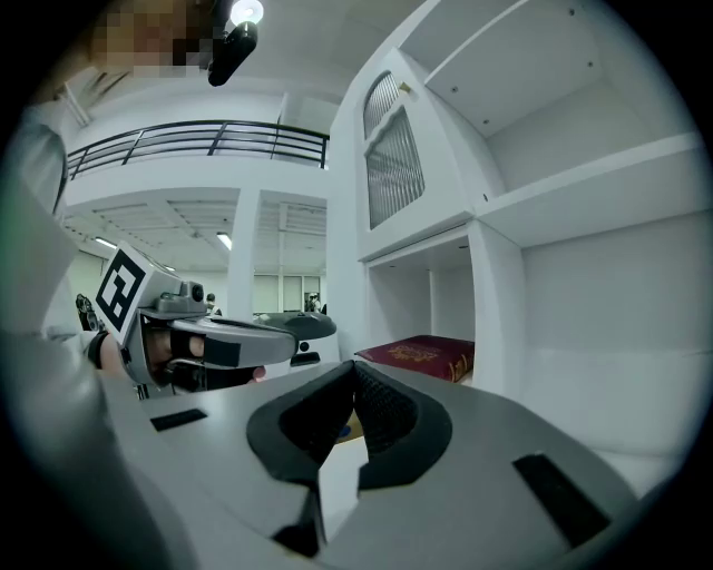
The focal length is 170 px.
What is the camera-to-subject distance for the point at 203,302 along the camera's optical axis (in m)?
0.143

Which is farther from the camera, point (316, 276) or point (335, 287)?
point (316, 276)

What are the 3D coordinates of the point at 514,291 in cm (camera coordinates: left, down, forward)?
(-25.2, 1.4, 21.2)

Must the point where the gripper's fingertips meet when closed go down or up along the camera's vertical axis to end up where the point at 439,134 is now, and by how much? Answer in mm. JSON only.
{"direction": "up", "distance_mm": 275}

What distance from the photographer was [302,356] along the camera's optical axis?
839 millimetres

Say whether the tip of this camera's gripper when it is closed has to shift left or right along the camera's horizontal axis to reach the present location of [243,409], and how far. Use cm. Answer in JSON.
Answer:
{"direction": "left", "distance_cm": 3.5}

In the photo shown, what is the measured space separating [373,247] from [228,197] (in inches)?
84.70

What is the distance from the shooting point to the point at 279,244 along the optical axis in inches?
133.60

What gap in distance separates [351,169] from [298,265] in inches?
146.66

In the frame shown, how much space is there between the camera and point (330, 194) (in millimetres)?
1700

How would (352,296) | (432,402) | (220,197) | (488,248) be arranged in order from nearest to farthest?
1. (432,402)
2. (488,248)
3. (352,296)
4. (220,197)

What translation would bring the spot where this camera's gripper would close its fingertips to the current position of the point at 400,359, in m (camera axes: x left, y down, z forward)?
(-0.083, 0.081, 0.168)

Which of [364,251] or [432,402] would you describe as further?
[364,251]

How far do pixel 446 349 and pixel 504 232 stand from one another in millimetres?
235

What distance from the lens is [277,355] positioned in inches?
4.09

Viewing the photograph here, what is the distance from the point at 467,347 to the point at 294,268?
4629 millimetres

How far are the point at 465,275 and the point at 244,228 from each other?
1.806 meters

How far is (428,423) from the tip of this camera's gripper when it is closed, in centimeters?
6.9

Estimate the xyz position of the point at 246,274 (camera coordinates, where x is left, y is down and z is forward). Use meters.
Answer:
(1.041, -0.079, 1.429)

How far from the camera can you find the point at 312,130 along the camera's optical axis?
2.021 meters

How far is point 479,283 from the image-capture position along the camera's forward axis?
0.172 meters

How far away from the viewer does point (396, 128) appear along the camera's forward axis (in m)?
0.285

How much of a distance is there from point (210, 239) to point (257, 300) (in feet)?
6.871

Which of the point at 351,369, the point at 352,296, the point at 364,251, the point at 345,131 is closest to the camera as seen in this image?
the point at 351,369

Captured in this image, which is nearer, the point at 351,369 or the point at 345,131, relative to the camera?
the point at 351,369

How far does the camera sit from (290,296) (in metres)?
4.611

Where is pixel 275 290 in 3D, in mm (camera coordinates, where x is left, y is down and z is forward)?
(2358, 213, 4617)
